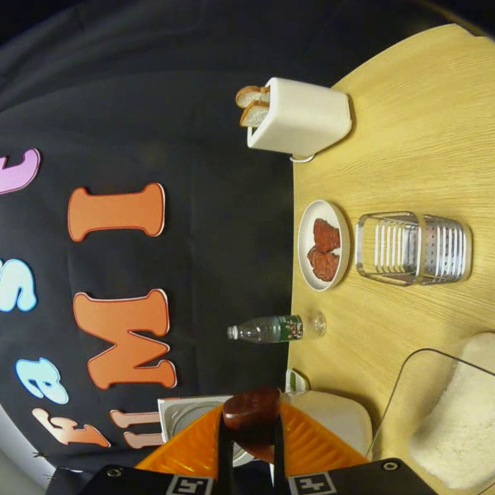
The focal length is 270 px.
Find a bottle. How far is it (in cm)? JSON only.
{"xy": [275, 328], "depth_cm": 54.2}
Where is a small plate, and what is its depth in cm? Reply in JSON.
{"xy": [320, 209], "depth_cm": 49.9}
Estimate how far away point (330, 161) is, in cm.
46.4
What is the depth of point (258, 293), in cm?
77.8
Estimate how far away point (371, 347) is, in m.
0.41
